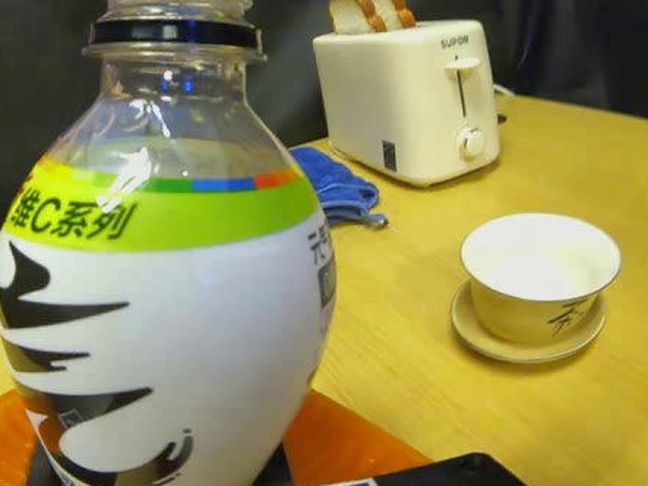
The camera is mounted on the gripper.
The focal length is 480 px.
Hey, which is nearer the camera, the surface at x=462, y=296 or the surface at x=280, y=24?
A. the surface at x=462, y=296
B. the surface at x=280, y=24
A
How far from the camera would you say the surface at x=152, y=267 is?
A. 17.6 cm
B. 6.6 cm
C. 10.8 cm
B
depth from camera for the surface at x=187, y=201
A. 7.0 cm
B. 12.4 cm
A
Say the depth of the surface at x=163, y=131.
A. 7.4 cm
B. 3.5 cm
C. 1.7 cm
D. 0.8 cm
A
